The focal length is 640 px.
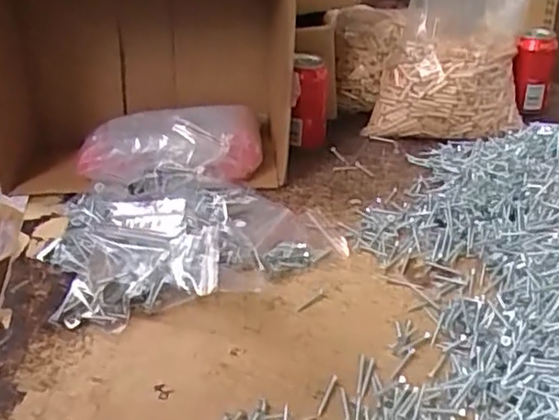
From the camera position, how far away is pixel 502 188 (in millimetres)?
658

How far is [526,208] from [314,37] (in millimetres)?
345

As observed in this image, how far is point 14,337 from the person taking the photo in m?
0.517

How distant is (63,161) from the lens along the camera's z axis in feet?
2.510

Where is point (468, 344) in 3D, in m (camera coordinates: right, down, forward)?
(0.145, 0.103, 0.494)

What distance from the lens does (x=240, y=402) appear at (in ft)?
1.482

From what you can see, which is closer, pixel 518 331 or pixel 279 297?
pixel 518 331

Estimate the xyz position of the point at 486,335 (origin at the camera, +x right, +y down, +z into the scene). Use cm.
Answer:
(15.8, 9.6, 49.1)

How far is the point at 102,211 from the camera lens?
647 millimetres

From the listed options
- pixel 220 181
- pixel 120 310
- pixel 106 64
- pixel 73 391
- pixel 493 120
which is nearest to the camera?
pixel 73 391

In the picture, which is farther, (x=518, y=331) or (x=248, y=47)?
(x=248, y=47)

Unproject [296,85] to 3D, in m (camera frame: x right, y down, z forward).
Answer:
(0.018, -0.134, 0.687)

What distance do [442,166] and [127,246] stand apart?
39.8 centimetres

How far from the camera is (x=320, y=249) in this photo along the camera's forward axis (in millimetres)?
614

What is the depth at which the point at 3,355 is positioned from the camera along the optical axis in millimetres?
496

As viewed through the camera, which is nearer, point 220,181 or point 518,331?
point 518,331

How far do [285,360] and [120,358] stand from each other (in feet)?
0.414

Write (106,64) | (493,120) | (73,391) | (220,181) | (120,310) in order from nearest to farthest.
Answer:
(73,391) → (120,310) → (220,181) → (106,64) → (493,120)

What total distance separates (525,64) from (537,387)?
0.626 meters

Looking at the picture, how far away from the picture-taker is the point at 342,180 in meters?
0.769

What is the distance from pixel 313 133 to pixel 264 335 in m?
0.358

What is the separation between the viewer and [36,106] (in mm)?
772

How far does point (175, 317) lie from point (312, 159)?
0.334 meters
